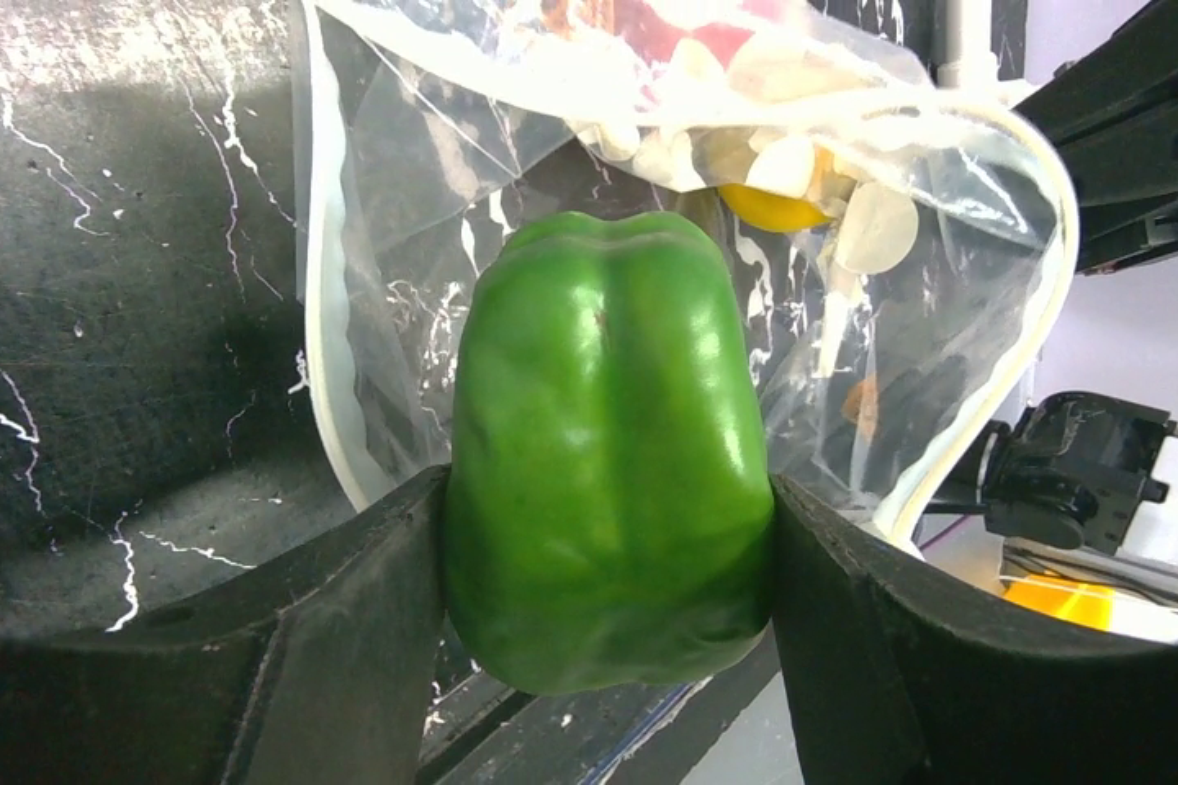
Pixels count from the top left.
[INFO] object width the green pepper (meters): 0.054
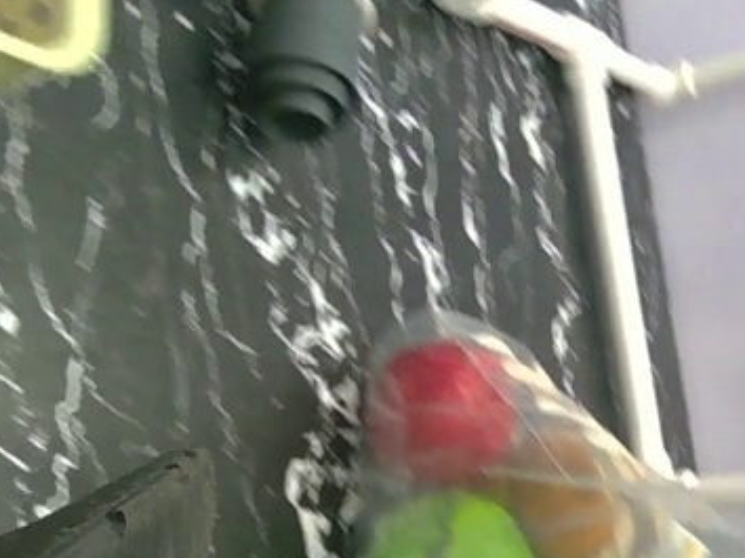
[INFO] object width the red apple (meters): 0.070
